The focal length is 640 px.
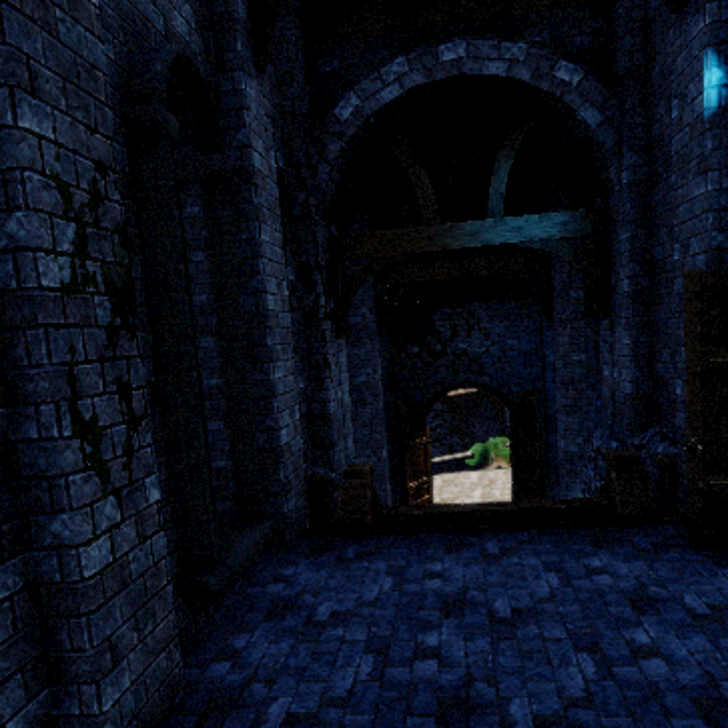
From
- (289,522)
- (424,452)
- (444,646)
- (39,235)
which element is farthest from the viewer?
(424,452)

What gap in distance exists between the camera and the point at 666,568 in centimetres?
566

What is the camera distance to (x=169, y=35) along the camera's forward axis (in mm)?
5773

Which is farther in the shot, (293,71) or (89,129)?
(293,71)

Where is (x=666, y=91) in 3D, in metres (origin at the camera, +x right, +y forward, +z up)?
(3.72, 8.22, 3.29)

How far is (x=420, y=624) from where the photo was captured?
16.1 feet

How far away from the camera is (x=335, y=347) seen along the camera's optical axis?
424 inches

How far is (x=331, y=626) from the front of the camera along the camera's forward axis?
16.4 ft

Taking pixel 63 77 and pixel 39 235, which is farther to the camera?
pixel 63 77

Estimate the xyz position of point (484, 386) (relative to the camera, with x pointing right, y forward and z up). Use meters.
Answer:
(3.58, 19.09, -0.74)

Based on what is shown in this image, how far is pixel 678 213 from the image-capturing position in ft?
23.3

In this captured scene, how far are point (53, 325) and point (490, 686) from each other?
3348 millimetres

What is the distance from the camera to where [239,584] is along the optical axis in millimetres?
6094

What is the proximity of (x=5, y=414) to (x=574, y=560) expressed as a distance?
16.5 feet

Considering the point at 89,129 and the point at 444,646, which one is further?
the point at 444,646

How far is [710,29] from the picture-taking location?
20.5ft

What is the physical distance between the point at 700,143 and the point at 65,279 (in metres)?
5.94

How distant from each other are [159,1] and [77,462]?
4216mm

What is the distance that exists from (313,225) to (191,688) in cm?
706

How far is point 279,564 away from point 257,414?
164cm

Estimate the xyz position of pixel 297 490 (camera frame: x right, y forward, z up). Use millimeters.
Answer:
(-789, 7556, -1539)

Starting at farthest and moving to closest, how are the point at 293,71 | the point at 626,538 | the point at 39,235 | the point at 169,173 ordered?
the point at 293,71 > the point at 626,538 > the point at 169,173 > the point at 39,235

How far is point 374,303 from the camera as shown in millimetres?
16497
